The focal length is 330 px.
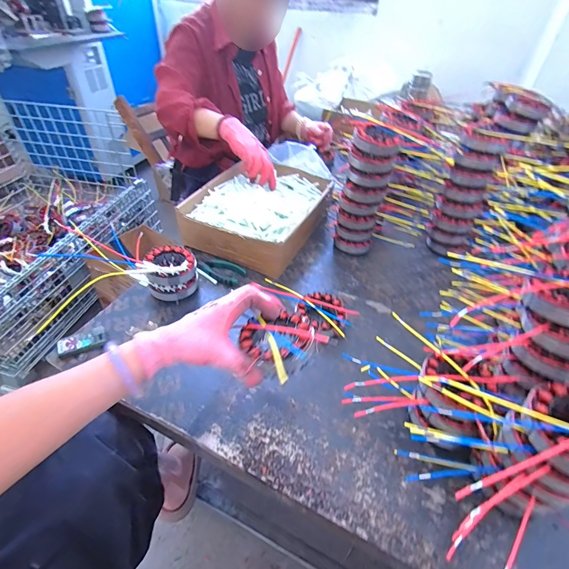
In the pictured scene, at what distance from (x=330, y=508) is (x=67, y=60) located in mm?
1938

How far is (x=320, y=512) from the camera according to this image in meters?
0.38

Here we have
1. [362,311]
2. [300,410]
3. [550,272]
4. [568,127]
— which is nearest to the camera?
[550,272]

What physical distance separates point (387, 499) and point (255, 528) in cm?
44.6

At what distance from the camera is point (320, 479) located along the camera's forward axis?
400mm

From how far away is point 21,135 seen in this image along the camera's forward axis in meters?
1.30

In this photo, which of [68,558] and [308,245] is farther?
[308,245]

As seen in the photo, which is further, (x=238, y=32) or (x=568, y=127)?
(x=238, y=32)

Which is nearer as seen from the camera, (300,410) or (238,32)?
(300,410)

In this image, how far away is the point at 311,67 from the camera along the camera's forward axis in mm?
1800

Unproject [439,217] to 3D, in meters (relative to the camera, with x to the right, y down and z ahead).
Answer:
(0.335, -0.144, 0.711)

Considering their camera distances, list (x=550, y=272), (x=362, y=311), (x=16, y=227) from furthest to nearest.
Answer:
(x=16, y=227) → (x=362, y=311) → (x=550, y=272)

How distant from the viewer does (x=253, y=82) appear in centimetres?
100.5

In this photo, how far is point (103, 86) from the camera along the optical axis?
1674 millimetres

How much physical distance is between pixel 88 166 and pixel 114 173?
0.325 feet

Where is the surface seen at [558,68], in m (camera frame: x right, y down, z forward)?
(0.949, -0.746, 1.142)

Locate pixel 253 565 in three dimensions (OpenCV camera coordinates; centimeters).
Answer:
(-7.1, 64.5, 75.9)

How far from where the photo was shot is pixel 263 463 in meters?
0.41

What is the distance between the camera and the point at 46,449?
31.1cm

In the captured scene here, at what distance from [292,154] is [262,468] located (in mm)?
711

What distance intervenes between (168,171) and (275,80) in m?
0.47

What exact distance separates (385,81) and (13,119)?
1762 millimetres

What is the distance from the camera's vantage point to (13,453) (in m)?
0.28
